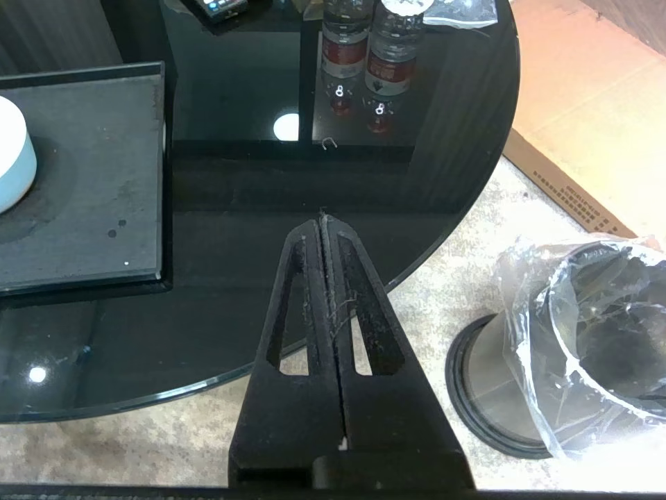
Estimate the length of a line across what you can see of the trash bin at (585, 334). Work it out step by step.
Actual span ≈ 22.3 cm
Opposite edges: (579, 245), (593, 444)
Span in pixels = √((593 - 579)² + (444 - 245)²) = 199 px
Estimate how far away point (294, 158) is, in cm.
42.5
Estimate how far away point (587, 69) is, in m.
1.029
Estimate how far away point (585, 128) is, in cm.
95.0
